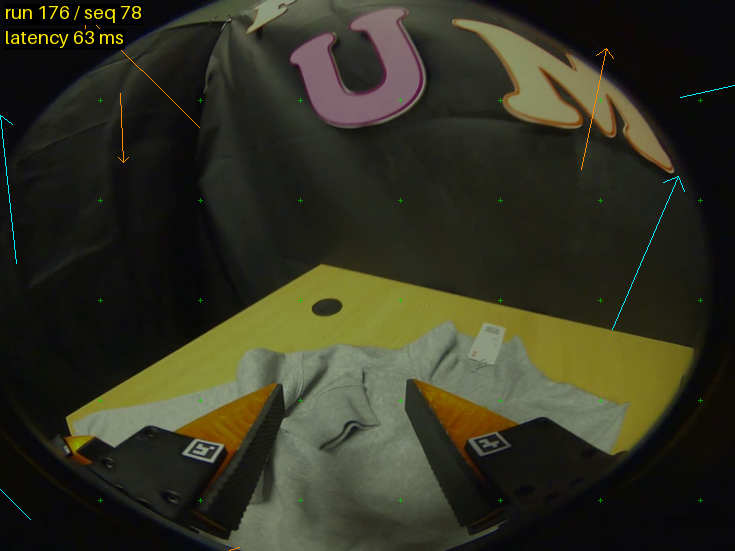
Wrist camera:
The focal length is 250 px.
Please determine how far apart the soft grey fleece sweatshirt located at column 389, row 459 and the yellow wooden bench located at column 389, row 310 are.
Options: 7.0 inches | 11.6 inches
11.6 inches
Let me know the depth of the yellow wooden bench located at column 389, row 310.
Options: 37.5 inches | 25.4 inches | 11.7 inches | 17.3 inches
17.3 inches
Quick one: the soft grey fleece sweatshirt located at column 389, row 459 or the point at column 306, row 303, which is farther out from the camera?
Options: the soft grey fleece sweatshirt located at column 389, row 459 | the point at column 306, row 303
the point at column 306, row 303
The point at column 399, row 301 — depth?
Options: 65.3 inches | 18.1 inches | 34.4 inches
18.1 inches
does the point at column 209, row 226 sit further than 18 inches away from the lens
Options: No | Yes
Yes
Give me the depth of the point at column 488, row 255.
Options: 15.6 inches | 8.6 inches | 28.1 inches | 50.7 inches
15.6 inches
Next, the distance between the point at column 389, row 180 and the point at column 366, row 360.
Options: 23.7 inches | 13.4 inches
13.4 inches
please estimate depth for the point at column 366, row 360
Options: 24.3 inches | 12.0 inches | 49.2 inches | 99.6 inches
12.0 inches
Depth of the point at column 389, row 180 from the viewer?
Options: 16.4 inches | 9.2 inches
16.4 inches
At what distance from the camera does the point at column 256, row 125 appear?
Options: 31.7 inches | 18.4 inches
18.4 inches
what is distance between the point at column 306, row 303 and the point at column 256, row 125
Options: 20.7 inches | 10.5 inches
20.7 inches
